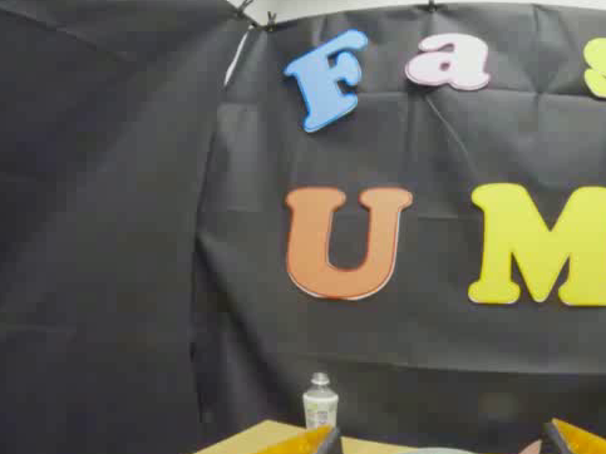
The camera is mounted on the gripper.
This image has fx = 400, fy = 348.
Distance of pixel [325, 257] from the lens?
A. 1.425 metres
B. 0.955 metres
B
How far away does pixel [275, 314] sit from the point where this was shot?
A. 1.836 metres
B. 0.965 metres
B
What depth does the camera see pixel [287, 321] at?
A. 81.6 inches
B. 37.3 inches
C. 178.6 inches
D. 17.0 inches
B
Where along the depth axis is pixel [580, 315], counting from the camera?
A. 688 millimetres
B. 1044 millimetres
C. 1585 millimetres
A
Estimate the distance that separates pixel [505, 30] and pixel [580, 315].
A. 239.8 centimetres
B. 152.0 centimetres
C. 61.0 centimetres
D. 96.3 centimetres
D
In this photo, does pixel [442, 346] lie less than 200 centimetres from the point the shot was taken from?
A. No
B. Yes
B
